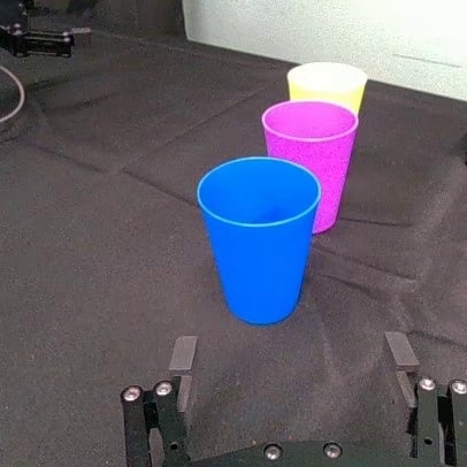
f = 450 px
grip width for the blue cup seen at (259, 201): 5.3 cm
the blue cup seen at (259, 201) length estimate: 9.3 cm
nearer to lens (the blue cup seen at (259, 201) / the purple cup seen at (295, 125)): the blue cup
